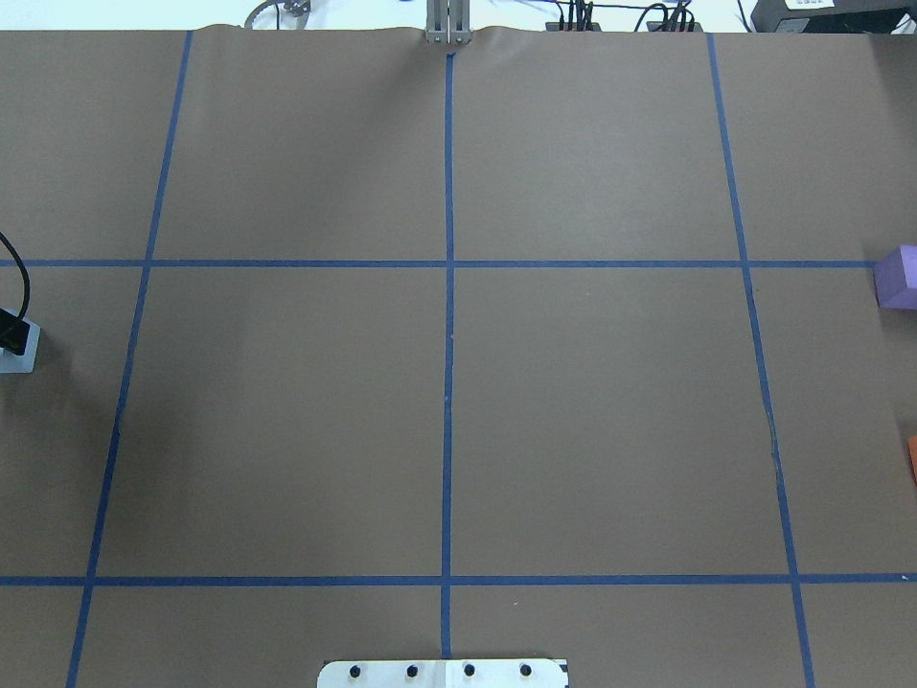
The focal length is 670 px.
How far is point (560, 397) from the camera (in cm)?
83.9
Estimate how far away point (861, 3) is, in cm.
113.6
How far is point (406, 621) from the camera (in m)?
0.742
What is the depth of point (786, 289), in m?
0.893
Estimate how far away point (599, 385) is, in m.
0.847
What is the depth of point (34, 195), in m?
0.930
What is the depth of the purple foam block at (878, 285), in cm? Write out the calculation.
Actual size: about 6.2 cm
Edges: (876, 262), (881, 308)
Size in the image = sqrt((881 - 876)^2 + (308 - 262)^2) = 46 px
Distance from the camera = focal length * actual size / size in the image = 670 * 6.2 / 46 = 90.3 cm
